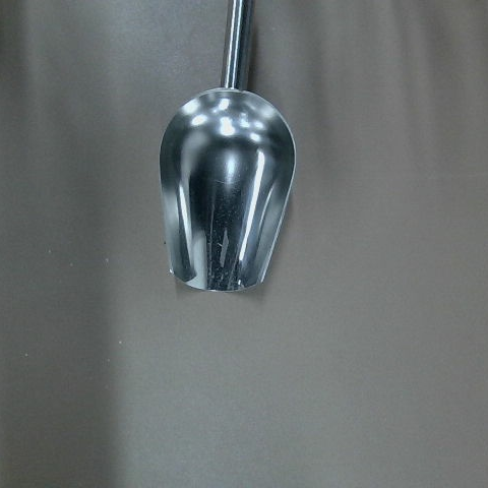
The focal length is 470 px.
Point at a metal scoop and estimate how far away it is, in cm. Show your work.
Pixel: (227, 146)
Opposite edges: (227, 21), (227, 290)
Size in pixels = 290 - 21 = 269 px
Real size ≈ 19.2 cm
Depth = focal length * real size / size in pixels = 470 * 19.2 / 269 = 33.5 cm
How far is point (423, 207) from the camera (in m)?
0.380
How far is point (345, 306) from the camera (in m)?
0.373
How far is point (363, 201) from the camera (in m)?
0.376
